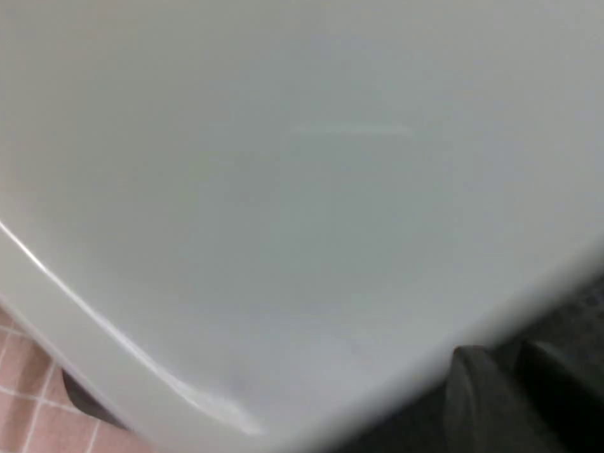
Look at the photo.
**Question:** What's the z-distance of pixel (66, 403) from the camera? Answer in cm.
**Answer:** approximately 40.4 centimetres

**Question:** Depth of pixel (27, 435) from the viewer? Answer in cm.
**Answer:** approximately 40.4 centimetres

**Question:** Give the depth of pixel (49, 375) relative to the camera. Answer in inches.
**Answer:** approximately 16.3 inches

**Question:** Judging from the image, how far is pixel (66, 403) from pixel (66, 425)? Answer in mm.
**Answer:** approximately 15 millimetres

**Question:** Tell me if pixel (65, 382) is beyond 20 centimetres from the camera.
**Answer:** yes

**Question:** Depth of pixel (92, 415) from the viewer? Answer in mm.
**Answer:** approximately 389 millimetres

